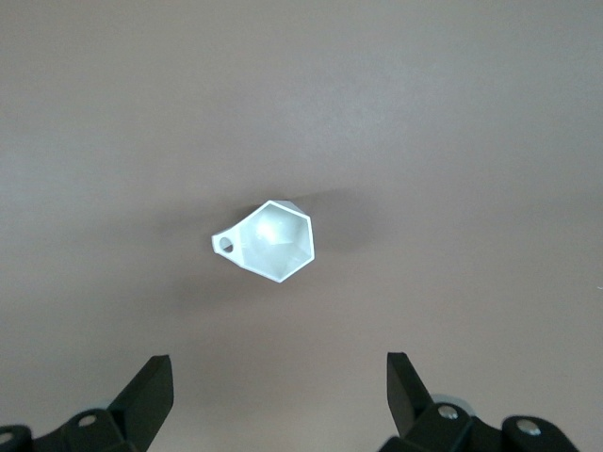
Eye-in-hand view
- left/right distance from the fingertips to the cup at column 273, row 241
Give it in inches. Answer in a sentence.
- I need to move sideways to line up with the cup at column 273, row 241, and the move is 1.0 in left.
- From the tips of the fingers, how far forward along the approach axis is the cup at column 273, row 241 (inches)? Answer in a sentence.
- The approach depth from the fingertips to the cup at column 273, row 241 is about 12.3 in.
- In the wrist camera's image, what's the vertical gap between the cup at column 273, row 241 and the gripper's pointing direction (inches)? Answer in a sentence.
- In the gripper's own frame, the cup at column 273, row 241's up/down displacement from the approach line is 0.2 in up.
